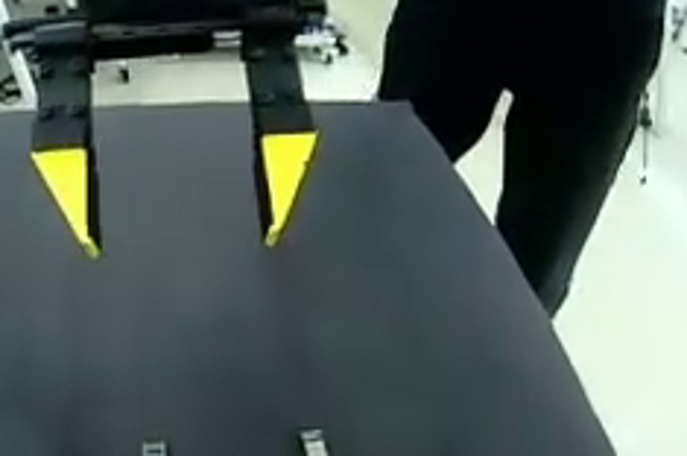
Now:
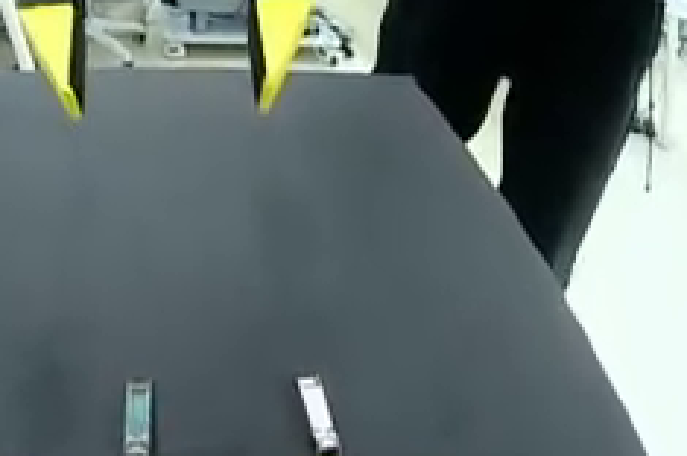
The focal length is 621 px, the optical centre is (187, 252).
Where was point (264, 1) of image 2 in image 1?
[270, 139]
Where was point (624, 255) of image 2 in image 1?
[622, 249]
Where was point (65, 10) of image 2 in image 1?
[78, 153]
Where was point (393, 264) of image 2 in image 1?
[391, 311]
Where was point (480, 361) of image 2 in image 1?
[474, 406]
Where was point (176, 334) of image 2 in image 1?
[187, 393]
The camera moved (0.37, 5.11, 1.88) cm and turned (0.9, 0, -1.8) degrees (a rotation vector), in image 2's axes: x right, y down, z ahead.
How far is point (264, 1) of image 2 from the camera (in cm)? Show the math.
In image 1: (270, 139)
Lens distortion: too large to triangulate
Estimated depth: about 20.3 cm
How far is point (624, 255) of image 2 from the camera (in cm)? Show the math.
In image 1: (622, 249)
Lens distortion: too large to triangulate
Estimated depth: about 170.2 cm
